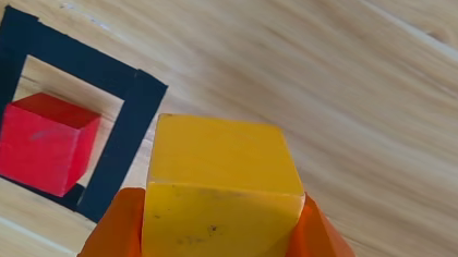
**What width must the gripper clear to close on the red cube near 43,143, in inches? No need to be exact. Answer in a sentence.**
The true width of the red cube near 43,143 is 2 inches.

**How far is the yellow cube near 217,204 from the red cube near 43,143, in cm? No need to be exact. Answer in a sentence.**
The straight-line distance between the yellow cube near 217,204 and the red cube near 43,143 is 13 centimetres.

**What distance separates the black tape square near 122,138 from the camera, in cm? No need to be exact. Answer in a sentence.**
The estimated depth of the black tape square near 122,138 from the camera is 26 centimetres.

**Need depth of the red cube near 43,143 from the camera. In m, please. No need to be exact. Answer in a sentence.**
The camera sees the red cube near 43,143 at a depth of 0.22 metres.

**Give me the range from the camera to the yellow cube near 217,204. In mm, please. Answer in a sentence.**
The yellow cube near 217,204 has a depth from the camera of 120 millimetres.

